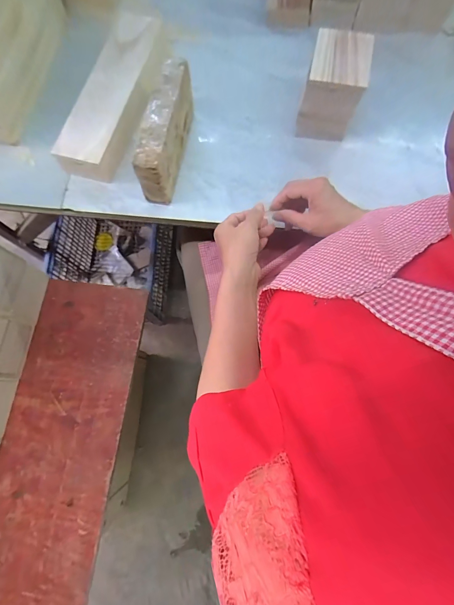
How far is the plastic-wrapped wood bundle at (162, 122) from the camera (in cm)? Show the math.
Edge pixels: (183, 59), (147, 200)
Real size ≈ 24.3 cm
Size in the image = √((183 - 147)² + (200 - 59)²) = 146 px
Focal length ≈ 300 px
Distance = focal length × real size / size in the image = 300 × 24.3 / 146 = 49.9 cm
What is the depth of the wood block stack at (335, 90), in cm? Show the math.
Edge pixels: (350, 30), (323, 139)
Real size ≈ 19.1 cm
Size in the image = √((350 - 323)² + (139 - 30)²) = 112 px
Distance = focal length × real size / size in the image = 300 × 19.1 / 112 = 51.2 cm
